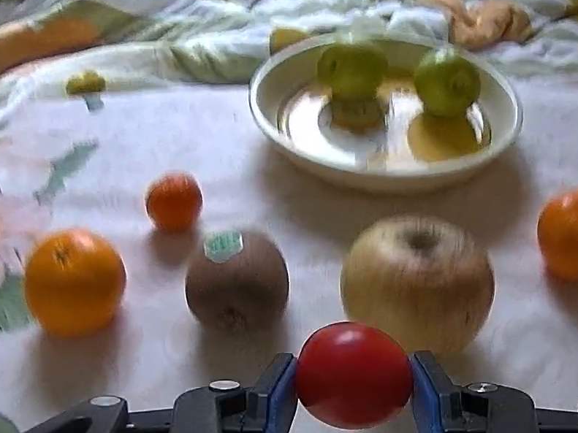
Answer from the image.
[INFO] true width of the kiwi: 5.1 centimetres.
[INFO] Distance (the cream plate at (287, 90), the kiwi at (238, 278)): 21.6 centimetres.
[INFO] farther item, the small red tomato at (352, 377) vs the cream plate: The cream plate.
